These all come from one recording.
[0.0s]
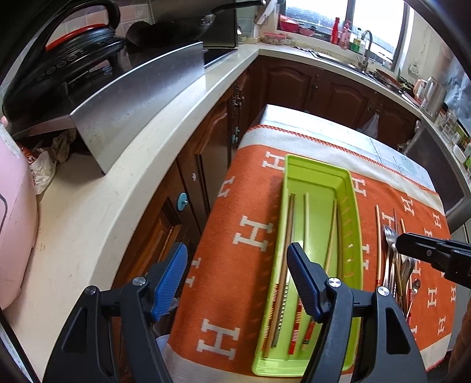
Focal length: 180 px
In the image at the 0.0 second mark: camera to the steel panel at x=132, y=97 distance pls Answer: about 7.1 in
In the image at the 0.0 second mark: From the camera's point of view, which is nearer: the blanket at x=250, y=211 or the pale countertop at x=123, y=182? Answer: the pale countertop
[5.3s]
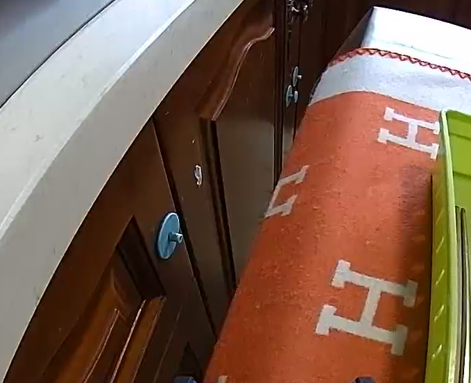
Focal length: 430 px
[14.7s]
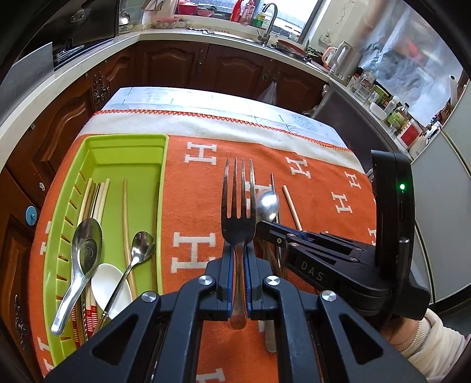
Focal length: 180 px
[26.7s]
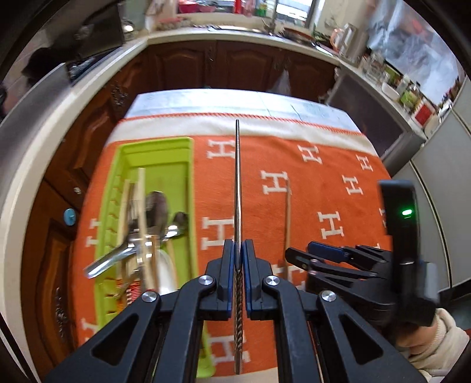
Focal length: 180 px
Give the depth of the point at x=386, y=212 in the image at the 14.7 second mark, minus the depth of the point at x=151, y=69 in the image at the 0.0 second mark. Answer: -4.2 in
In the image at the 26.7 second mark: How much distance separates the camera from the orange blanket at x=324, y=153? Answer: about 13.4 in
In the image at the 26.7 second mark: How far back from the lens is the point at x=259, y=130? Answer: about 13.6 in
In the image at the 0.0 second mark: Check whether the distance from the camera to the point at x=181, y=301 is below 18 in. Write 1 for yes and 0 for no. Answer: 1
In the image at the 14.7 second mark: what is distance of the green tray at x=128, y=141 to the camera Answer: about 7.5 in
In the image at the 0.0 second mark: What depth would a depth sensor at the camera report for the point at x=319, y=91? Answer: about 30.6 in
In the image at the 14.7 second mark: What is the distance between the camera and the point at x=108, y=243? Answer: about 6.1 in
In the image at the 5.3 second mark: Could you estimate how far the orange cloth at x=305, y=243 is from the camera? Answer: about 9.2 in
